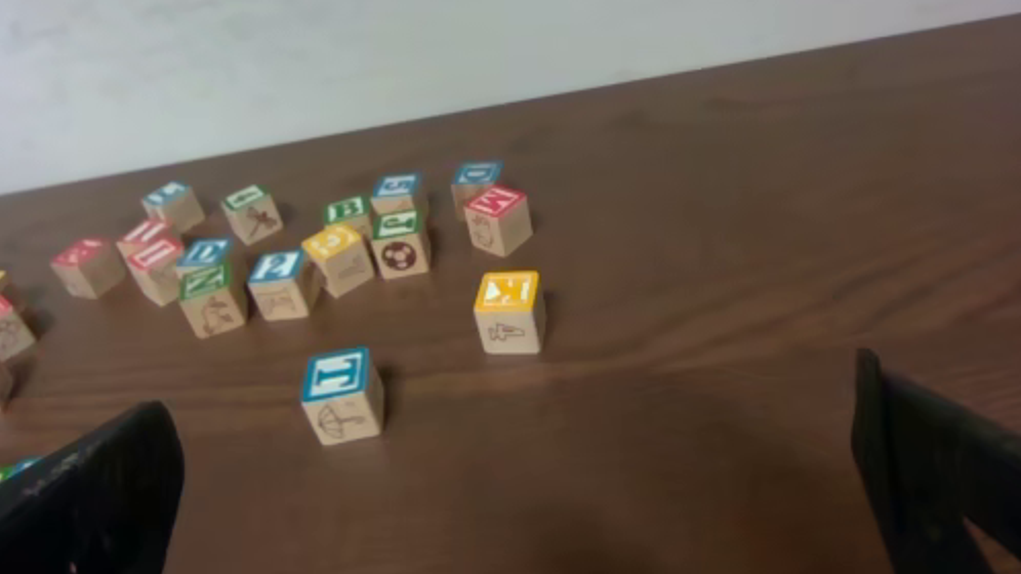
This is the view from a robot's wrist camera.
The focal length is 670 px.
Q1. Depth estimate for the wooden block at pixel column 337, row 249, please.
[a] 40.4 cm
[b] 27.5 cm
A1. a

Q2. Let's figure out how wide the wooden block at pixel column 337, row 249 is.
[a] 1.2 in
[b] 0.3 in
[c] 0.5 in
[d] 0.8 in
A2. a

